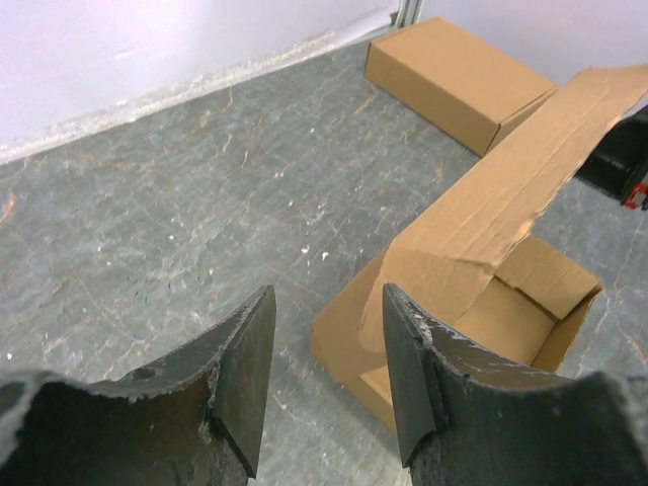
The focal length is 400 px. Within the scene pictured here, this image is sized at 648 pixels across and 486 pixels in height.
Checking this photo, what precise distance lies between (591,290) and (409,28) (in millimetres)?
523

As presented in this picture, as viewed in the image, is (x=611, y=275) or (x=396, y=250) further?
(x=611, y=275)

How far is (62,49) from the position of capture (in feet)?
1.534

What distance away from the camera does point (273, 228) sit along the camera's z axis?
491 mm

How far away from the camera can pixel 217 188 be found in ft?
1.698

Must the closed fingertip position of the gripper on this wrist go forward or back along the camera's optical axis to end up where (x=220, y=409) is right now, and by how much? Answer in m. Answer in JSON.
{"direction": "back", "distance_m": 0.074}

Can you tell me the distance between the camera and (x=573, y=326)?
1.337 ft

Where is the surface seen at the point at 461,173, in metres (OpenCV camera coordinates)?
(0.194, -0.102, 0.585)

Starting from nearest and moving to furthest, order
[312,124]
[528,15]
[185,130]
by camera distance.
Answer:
1. [185,130]
2. [312,124]
3. [528,15]

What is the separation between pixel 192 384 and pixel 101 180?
1.732ft

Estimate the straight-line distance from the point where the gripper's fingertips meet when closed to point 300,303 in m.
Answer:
0.294

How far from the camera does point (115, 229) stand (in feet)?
1.531

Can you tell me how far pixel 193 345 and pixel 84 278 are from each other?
1.347 feet

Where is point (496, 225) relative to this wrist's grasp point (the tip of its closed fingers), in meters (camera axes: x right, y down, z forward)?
(0.090, -0.028, 0.058)

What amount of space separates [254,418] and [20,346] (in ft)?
1.297

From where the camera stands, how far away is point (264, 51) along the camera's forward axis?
0.664 meters

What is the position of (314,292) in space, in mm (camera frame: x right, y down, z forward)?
(-18, 56, 447)

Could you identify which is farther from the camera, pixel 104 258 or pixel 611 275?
pixel 611 275

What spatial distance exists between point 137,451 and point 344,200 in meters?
0.488

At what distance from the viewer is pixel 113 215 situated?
1.568 feet

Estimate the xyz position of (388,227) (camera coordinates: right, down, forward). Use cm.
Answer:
(7.5, -1.9, 51.1)

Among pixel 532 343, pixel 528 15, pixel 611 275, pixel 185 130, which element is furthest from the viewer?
pixel 528 15

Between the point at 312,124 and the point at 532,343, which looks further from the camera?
the point at 312,124

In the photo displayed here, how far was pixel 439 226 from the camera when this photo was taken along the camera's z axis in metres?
0.218

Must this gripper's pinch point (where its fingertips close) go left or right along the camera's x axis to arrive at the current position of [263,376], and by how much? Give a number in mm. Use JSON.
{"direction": "left", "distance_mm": 18}

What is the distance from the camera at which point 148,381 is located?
0.068 metres

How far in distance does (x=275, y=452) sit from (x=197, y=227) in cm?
26.8
